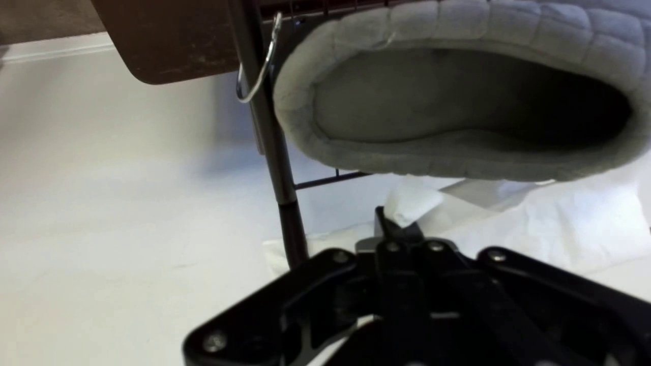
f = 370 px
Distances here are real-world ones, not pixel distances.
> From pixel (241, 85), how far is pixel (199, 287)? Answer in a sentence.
Going straight from pixel (241, 85) to pixel (199, 287) covers 43.4 cm.
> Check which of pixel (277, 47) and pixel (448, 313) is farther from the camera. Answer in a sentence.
In this photo, of pixel (277, 47) and pixel (448, 313), the more distant one is pixel (277, 47).
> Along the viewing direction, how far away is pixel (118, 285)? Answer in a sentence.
Relative to the camera, pixel (118, 285) sits at a depth of 57.0 cm.
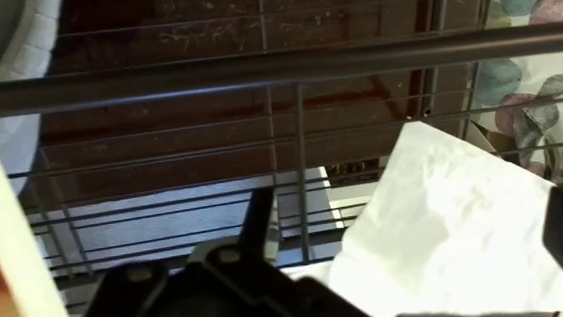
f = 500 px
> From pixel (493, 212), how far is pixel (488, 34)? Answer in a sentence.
Going straight from pixel (493, 212) to pixel (488, 34) covers 10.6 cm.
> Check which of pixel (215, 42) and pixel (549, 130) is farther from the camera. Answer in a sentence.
In this photo, of pixel (215, 42) and pixel (549, 130), the more distant one is pixel (549, 130).
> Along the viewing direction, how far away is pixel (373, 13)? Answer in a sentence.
Relative to the camera, pixel (373, 13) sits at a depth of 53.4 cm.
